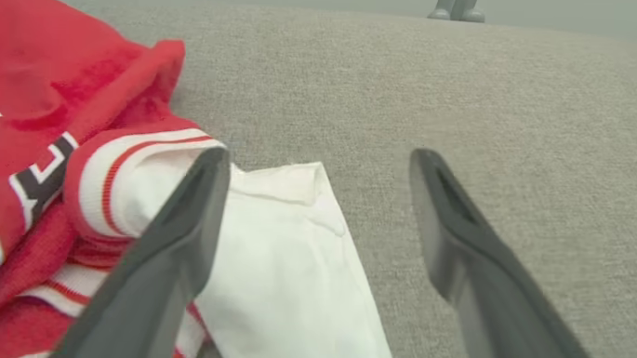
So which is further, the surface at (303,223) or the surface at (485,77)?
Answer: The surface at (485,77) is deeper.
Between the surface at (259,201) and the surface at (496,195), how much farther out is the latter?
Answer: Just about 4.4 cm.
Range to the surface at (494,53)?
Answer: I'd estimate 33.8 cm.
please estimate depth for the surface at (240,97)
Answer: I'd say 24.8 cm.
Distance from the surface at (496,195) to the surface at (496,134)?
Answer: Around 4.9 cm, point to point.
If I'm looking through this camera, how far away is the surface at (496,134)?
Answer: 25.1 cm or so.
